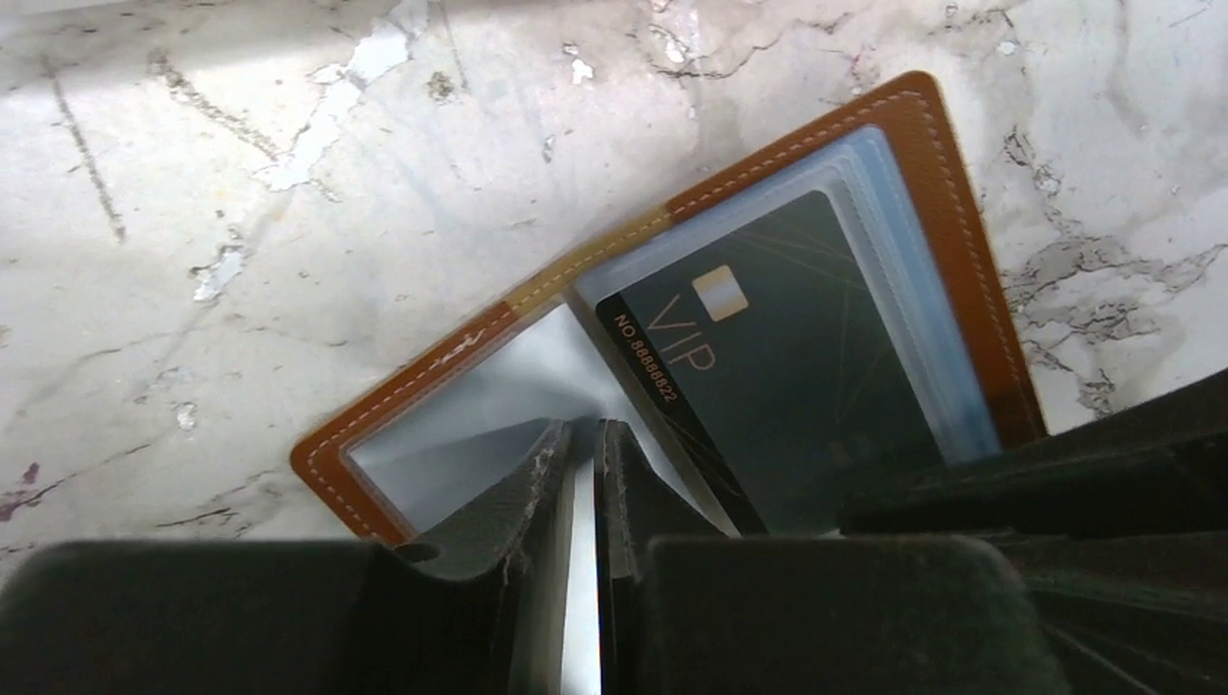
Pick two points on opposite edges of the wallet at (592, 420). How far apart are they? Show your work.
Physical span ~ 16.6 cm
Opposite edges: (350, 526), (988, 249)
Span in pixels = sqrt((988 - 350)**2 + (526 - 249)**2) = 696 px
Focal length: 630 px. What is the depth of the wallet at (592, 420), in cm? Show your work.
Distance = focal length * physical span / span in pixels = 630 * 16.6 / 696 = 15.0 cm
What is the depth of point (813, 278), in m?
0.150
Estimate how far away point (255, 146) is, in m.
0.121
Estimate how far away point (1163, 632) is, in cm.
9.2
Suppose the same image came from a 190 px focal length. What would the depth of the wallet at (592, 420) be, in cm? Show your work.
Distance = focal length * physical span / span in pixels = 190 * 16.6 / 696 = 4.5 cm
